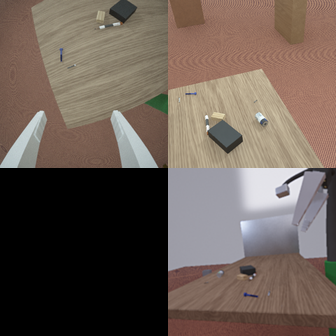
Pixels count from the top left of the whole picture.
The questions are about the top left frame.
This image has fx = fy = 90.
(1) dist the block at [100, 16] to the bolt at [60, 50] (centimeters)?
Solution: Straight line: 18.3 cm.
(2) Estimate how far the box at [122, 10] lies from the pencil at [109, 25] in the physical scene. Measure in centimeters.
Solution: I'd say 8.2 cm.
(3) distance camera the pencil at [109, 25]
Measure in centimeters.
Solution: Close to 26.1 cm.
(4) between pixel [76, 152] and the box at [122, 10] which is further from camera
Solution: It's pixel [76, 152].
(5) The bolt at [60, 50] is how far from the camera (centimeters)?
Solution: Close to 28.1 cm.
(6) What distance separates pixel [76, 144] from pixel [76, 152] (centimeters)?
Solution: Looks like 15.3 cm.
